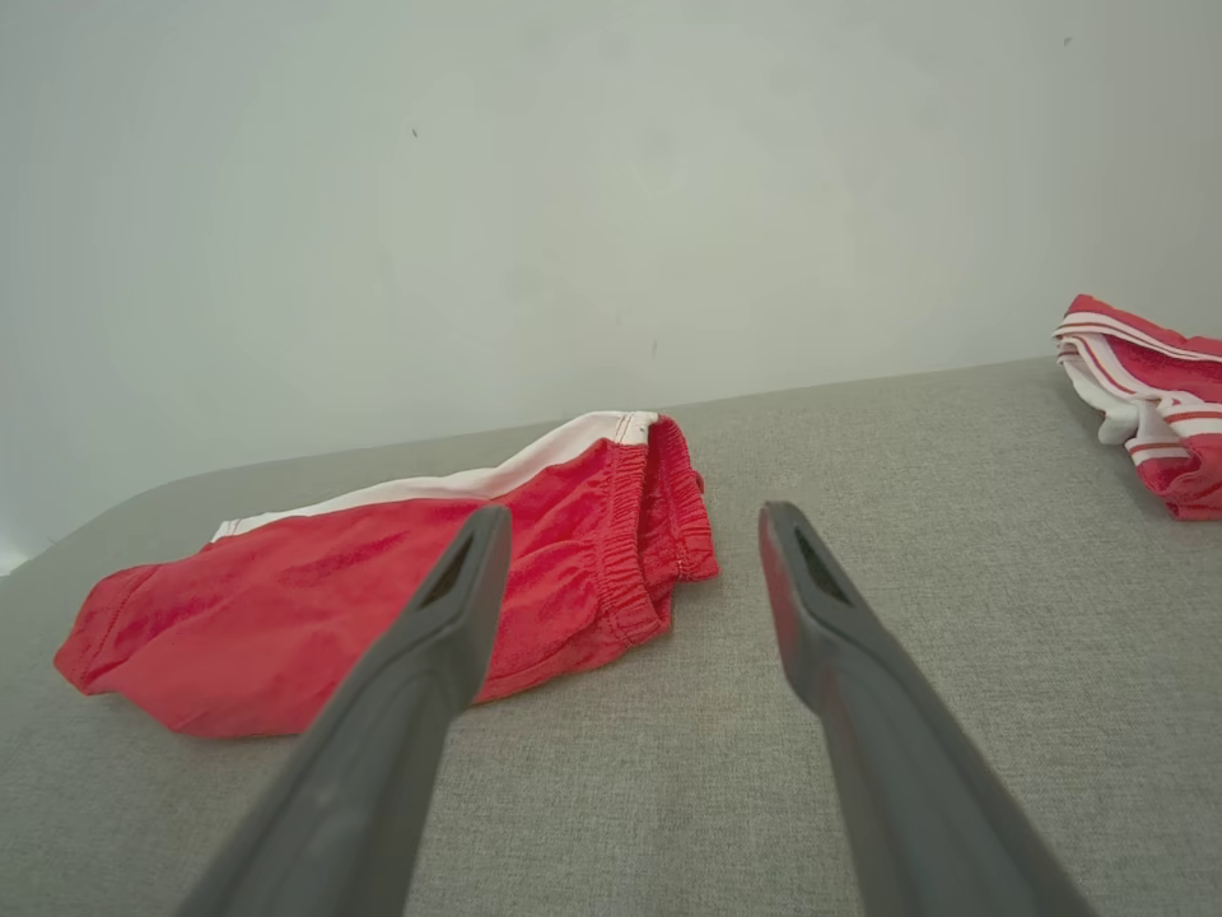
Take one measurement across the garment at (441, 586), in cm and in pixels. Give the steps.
Actual size ≈ 31.3 cm
Opposite edges: (85, 692), (704, 508)
Size in pixels = sqrt((704 - 85)^2 + (692 - 508)^2) = 646 px
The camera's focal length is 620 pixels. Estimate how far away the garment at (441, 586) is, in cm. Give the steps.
Distance from the camera = focal length * actual size / size in pixels = 620 * 31.3 / 646 = 30.0 cm
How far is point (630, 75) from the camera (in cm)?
53.9
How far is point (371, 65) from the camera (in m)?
0.564
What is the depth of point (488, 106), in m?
0.566
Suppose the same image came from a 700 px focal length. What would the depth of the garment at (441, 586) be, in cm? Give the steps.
Distance from the camera = focal length * actual size / size in pixels = 700 * 31.3 / 646 = 33.9 cm
